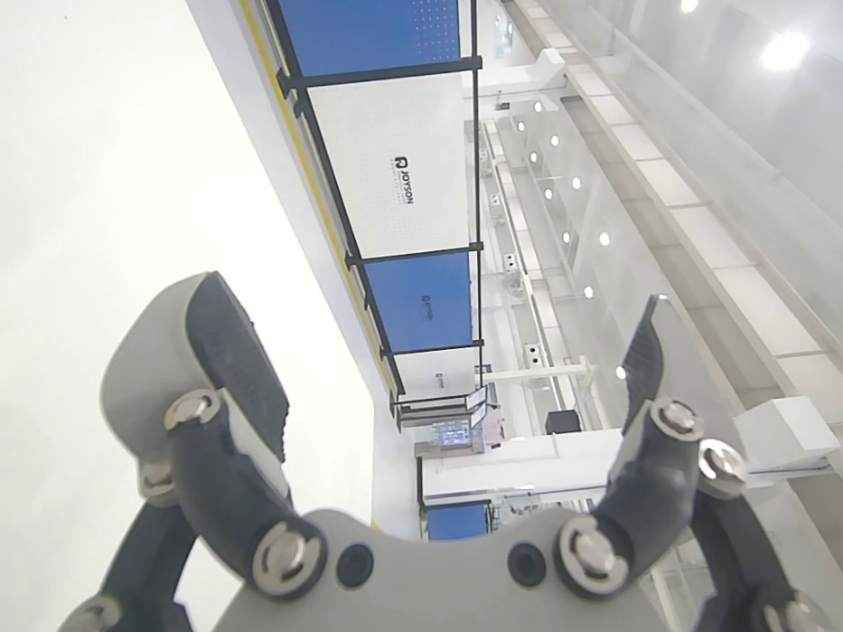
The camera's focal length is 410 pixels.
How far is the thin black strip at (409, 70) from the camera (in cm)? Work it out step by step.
Physical span ≈ 98.5 cm
Edge pixels: (288, 84), (481, 62)
Span in the image = √((481 - 288)² + (84 - 62)²) = 194 px
Depth = focal length · physical span / span in the image = 410 · 98.5 / 194 = 208.2 cm
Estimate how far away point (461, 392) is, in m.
4.217
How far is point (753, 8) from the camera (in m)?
3.247
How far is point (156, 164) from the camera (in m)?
0.296
